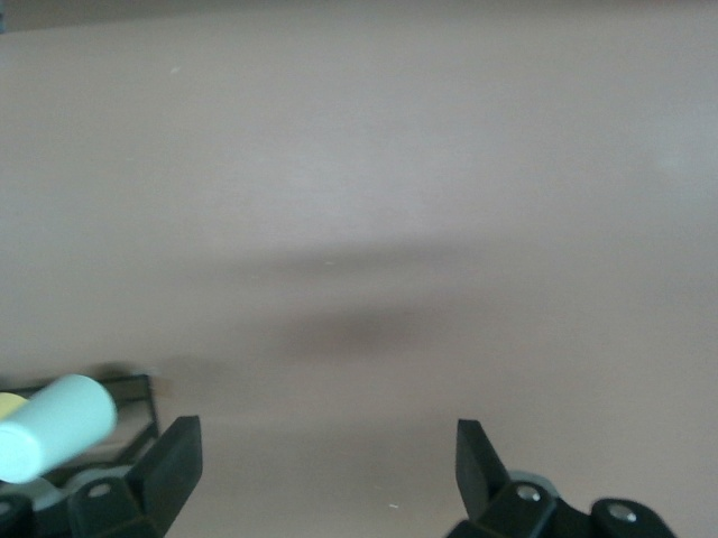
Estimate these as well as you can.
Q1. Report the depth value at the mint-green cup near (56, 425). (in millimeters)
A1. Approximately 387 mm

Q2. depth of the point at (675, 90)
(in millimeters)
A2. Approximately 495 mm

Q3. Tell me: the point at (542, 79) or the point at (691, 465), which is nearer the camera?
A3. The point at (542, 79)

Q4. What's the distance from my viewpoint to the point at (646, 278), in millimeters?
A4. Approximately 527 mm

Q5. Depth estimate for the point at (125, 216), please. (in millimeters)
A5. Approximately 498 mm

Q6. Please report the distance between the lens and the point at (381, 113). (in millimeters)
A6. Approximately 490 mm

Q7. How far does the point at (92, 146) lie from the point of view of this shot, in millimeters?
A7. Approximately 486 mm

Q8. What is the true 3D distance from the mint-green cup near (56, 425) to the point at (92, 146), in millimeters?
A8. Approximately 299 mm

